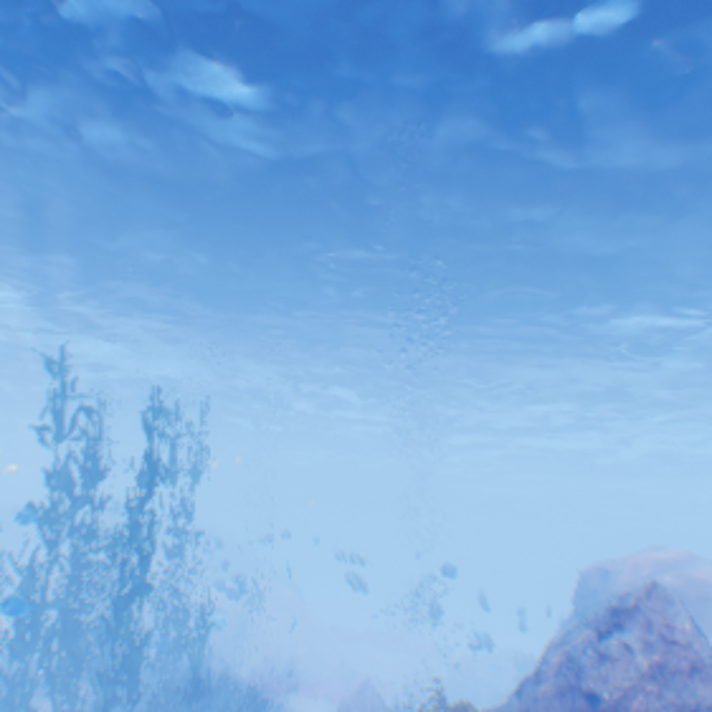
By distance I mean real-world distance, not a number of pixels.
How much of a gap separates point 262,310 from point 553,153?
13.7m

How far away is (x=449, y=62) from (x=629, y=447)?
41.7 metres

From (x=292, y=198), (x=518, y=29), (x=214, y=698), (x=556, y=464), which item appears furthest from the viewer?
(x=556, y=464)

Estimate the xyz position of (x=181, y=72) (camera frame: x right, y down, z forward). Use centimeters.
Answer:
(-315, -511, 1383)

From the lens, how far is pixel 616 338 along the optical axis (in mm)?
28865

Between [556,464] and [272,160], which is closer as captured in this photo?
[272,160]

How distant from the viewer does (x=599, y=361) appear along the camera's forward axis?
3197 centimetres

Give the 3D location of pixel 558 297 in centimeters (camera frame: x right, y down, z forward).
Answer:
(590, -187, 2501)

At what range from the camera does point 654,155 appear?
644 inches

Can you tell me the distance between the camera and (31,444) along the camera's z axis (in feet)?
240

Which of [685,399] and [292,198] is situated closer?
[292,198]

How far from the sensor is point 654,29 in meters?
12.5

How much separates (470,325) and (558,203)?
32.7ft

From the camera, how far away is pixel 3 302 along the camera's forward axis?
28.5 meters

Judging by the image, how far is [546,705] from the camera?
34.7 feet

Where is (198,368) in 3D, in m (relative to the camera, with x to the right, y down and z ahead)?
(-7.47, 0.46, 37.42)

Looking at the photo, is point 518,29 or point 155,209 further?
point 155,209

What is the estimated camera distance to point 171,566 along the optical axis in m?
18.3

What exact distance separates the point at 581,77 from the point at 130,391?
115ft

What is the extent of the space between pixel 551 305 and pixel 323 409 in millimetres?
21800

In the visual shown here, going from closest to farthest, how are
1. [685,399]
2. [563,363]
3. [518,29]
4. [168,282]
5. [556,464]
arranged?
1. [518,29]
2. [168,282]
3. [563,363]
4. [685,399]
5. [556,464]

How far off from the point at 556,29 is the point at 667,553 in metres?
13.0

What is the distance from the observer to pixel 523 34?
41.6ft
